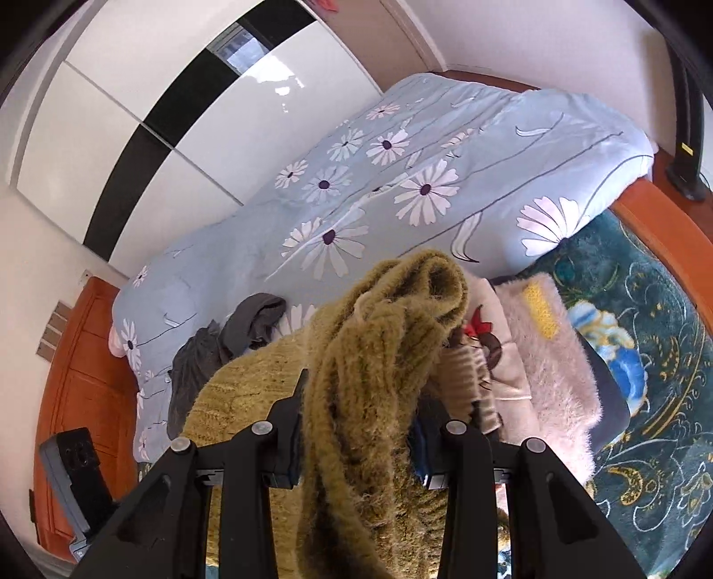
- camera-to-spot at <378, 470> distance: 7.1 cm.
- depth at the spot at <292, 131>: 115.5 cm.
- the spot at <209, 119> depth (from camera): 99.7 cm.
- straight-line distance the spot at <502, 145> to the spot at <378, 470>: 56.9 cm.
